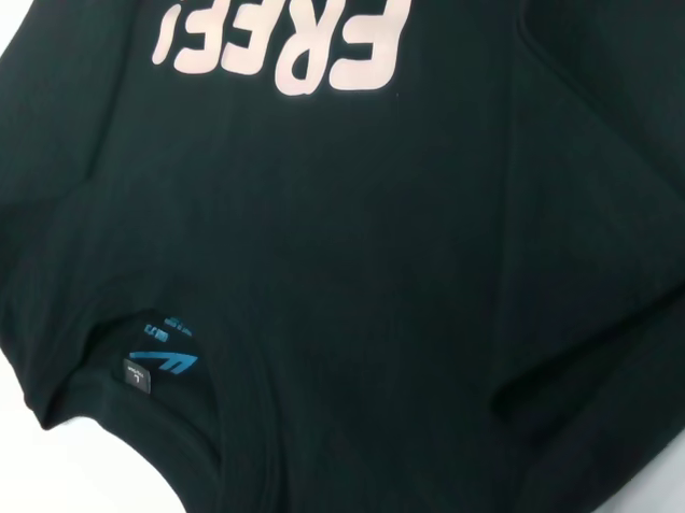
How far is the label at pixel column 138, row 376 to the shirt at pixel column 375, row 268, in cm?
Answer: About 13.2 centimetres, straight-line.
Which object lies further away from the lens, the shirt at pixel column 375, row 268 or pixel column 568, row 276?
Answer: The shirt at pixel column 375, row 268 is more distant.
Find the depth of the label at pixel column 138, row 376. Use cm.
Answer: 30.7 centimetres, roughly.
